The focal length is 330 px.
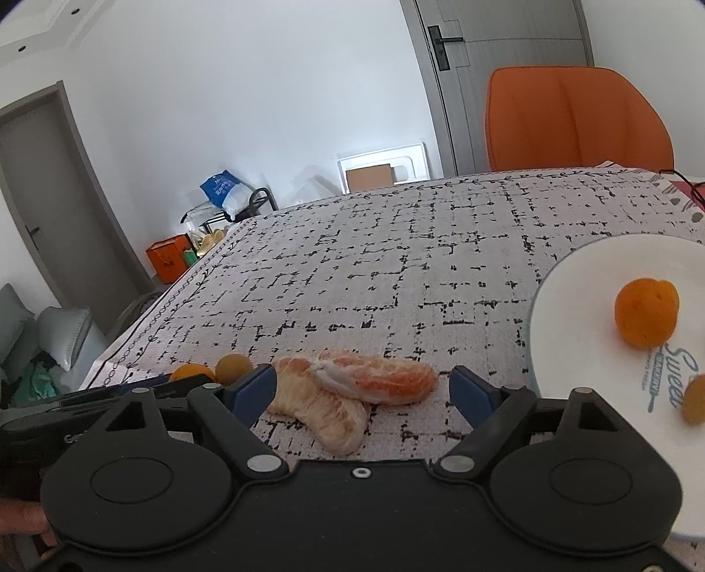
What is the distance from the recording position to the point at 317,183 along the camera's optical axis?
1.63 meters

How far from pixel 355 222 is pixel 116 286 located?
2618 millimetres

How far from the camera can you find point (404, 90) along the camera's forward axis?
4.455 ft

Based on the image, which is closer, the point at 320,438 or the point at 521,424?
the point at 521,424

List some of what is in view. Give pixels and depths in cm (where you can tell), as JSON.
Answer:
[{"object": "white plate", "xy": [573, 286], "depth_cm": 16.6}, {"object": "small yellow fruit", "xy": [696, 401]}]

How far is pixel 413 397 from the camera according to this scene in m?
0.17

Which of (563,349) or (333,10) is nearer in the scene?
(563,349)

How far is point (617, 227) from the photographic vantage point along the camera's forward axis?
240mm

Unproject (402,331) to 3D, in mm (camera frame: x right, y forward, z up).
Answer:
(27, 223, -28)

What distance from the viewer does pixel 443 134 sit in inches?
56.75

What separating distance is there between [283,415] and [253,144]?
6.067 feet

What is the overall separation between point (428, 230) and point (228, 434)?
0.962 ft

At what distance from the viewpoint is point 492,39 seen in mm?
1084

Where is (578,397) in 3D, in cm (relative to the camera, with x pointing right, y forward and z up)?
(6.1, 7.5, -3.0)

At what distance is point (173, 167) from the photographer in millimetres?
1846

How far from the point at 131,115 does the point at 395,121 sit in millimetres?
1811

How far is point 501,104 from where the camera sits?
527 millimetres

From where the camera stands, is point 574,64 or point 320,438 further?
point 574,64
